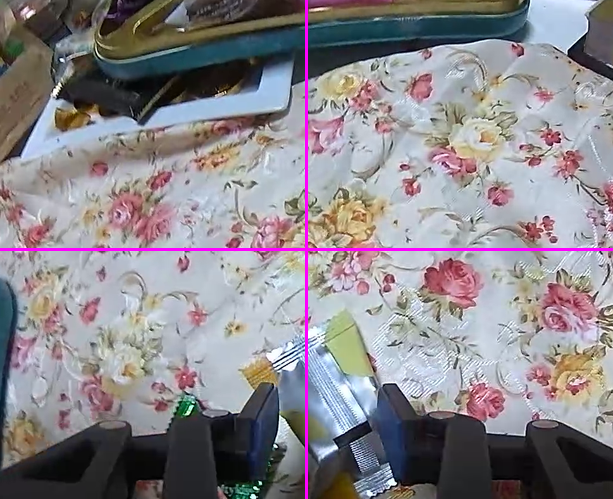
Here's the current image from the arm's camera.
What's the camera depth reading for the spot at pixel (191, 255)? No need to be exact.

244mm

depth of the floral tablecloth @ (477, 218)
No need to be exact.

206mm

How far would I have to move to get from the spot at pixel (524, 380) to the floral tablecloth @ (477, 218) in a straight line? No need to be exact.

76mm

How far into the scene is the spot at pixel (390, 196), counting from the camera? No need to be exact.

226mm

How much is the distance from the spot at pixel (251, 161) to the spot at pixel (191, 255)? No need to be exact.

62mm

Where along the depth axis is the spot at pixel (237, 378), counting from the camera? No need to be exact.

204mm

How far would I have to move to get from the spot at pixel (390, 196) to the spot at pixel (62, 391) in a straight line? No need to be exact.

201mm

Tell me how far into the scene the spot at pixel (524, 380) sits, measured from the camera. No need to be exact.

171mm

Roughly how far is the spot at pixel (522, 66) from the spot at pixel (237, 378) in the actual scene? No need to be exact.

223mm

